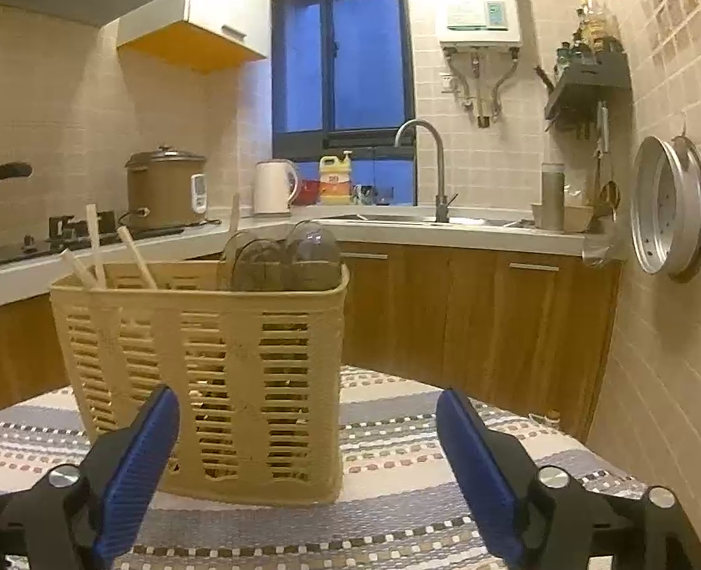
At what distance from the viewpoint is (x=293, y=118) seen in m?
1.947

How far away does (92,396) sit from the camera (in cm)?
22.8

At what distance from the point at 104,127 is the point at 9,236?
0.525 metres

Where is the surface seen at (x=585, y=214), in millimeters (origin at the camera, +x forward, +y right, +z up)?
(1136, 737, 218)

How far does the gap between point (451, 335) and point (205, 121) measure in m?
1.393

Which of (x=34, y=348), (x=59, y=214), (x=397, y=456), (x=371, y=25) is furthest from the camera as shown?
(x=371, y=25)

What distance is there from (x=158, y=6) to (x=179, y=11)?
0.121 meters

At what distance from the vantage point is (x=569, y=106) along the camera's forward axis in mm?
1054

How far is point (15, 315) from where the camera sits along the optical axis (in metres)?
0.494

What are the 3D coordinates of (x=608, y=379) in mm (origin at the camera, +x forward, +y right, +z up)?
(1018, 756, -269)

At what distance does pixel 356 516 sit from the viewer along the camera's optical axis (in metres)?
0.236

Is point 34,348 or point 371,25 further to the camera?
point 371,25

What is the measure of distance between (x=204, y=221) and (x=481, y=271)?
87.9 centimetres

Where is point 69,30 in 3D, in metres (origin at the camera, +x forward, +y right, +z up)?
(0.957, -0.914, 0.867)

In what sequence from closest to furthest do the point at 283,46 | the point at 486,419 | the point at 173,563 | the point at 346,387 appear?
the point at 173,563, the point at 486,419, the point at 346,387, the point at 283,46

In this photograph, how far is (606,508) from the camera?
2.62 inches

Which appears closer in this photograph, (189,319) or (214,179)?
(189,319)

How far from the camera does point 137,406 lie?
225mm

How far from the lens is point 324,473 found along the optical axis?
242 millimetres

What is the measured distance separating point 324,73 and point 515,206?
3.545 feet

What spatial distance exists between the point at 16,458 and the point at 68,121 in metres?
1.241

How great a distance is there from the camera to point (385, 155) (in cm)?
180.3
